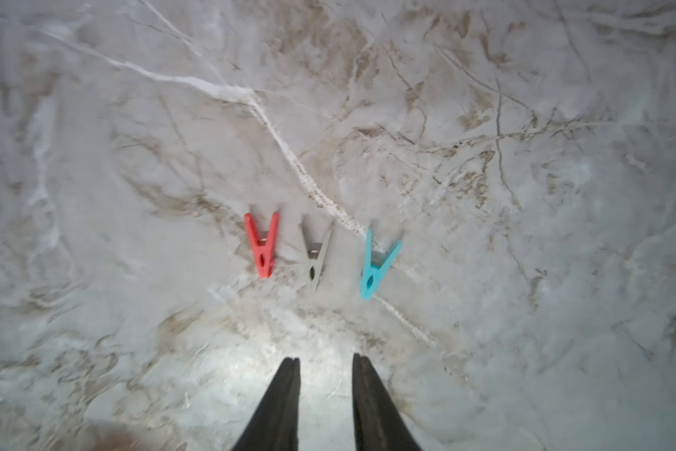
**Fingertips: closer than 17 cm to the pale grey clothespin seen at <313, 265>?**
yes

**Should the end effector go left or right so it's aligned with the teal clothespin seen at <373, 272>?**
Right for the teal clothespin seen at <373, 272>.

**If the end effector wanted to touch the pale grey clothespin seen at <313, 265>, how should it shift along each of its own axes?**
Shift 14 mm to the left, 40 mm down and 120 mm forward.

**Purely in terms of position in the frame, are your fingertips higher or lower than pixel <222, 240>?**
The fingertips are lower in the frame.

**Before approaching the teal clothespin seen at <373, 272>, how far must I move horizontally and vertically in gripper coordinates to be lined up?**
The sideways and vertical offset from the gripper's axis to the teal clothespin seen at <373, 272> is 38 mm to the right and 41 mm down.

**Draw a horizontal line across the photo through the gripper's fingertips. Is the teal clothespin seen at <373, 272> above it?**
Yes.

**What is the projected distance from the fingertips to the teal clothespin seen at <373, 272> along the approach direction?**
113 mm or so.

